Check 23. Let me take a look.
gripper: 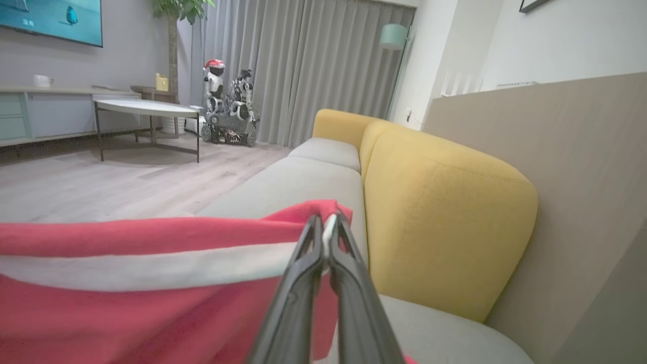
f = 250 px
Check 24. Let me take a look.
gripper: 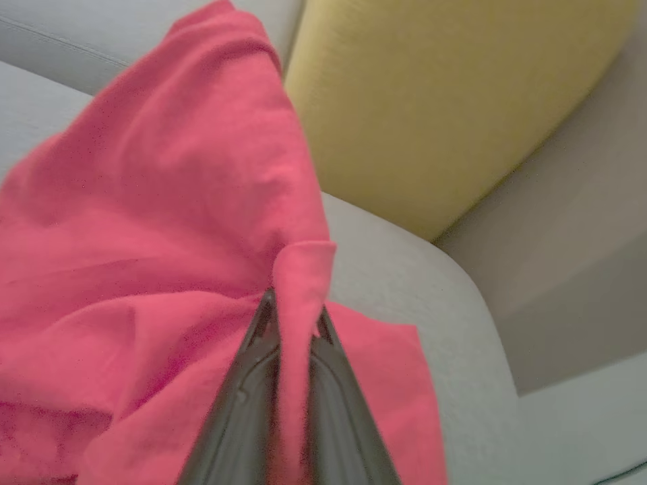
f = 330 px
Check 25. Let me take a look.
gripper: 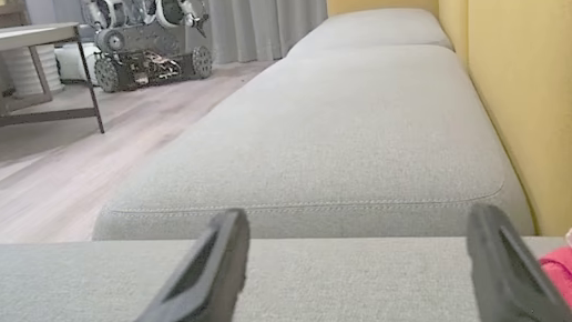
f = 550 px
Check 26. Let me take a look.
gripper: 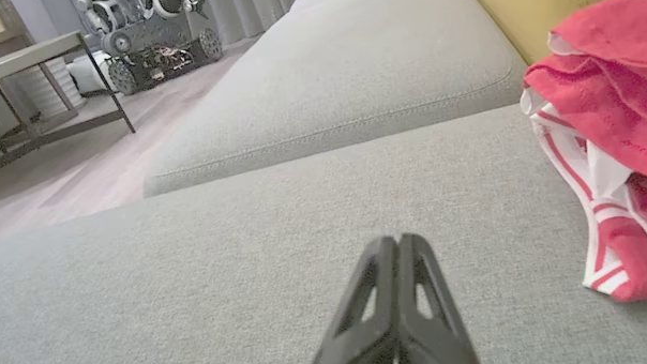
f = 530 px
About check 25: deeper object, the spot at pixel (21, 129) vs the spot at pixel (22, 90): the spot at pixel (22, 90)
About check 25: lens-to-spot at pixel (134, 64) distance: 3.4 meters
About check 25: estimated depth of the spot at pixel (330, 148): 0.7 meters
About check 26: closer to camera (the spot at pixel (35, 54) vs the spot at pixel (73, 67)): the spot at pixel (35, 54)
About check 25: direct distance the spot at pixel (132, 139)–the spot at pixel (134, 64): 1.2 meters
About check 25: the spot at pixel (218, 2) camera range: 3.9 meters
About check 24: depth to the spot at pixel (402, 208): 0.5 meters
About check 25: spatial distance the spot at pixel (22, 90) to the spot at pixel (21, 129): 0.7 meters
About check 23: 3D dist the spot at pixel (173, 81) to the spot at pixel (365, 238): 3.4 meters
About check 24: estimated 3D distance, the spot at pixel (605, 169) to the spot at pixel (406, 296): 0.3 meters
